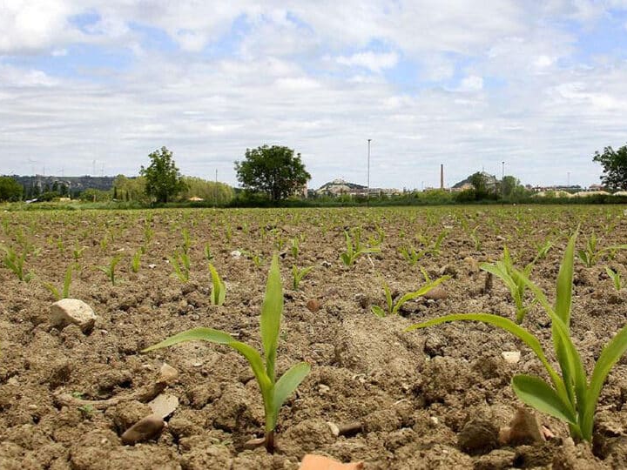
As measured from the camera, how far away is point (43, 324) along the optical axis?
131 inches

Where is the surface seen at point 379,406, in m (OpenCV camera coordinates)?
(0.24, 0.61, 2.19)

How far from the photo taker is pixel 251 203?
1830 inches

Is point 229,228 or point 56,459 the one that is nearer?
point 56,459

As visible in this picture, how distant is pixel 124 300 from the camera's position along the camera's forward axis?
3.80m

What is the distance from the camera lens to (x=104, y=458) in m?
1.86

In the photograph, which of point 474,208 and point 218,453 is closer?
point 218,453

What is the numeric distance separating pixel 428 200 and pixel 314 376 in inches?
1653

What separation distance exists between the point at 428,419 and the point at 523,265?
404 centimetres

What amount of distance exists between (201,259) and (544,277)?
3375 millimetres

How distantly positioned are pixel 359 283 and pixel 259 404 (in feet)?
7.31

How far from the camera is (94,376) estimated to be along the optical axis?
2.56m

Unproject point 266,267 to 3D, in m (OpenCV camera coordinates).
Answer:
(-0.42, 0.29, 5.50)

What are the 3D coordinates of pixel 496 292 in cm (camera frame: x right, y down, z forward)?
(122, 39, 404)

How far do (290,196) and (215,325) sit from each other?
208 feet

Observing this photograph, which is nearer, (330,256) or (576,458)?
(576,458)

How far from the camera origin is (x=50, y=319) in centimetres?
335

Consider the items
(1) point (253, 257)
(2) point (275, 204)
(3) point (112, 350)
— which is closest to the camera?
(3) point (112, 350)

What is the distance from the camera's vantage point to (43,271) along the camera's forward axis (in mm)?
5839

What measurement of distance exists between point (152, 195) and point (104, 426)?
6264cm

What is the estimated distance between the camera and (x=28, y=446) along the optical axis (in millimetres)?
1972

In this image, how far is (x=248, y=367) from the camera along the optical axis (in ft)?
8.37

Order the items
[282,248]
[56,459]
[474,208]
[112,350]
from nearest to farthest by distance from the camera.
1. [56,459]
2. [112,350]
3. [282,248]
4. [474,208]
